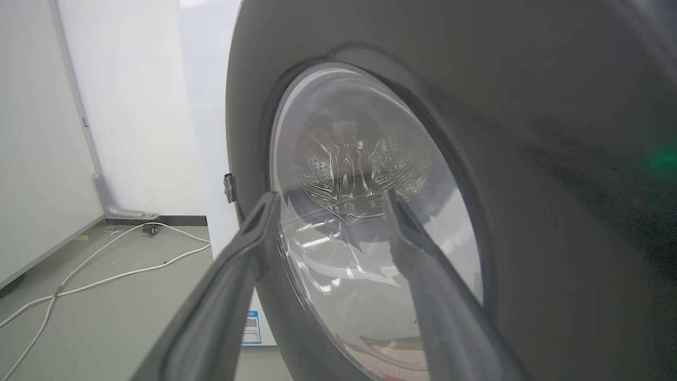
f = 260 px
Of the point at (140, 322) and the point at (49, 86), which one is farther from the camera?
the point at (49, 86)
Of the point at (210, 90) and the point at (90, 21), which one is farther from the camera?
the point at (90, 21)
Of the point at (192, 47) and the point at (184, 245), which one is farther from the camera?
the point at (184, 245)
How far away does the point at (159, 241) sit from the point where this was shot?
40.5 inches
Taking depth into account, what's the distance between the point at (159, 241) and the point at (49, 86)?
25.2 inches
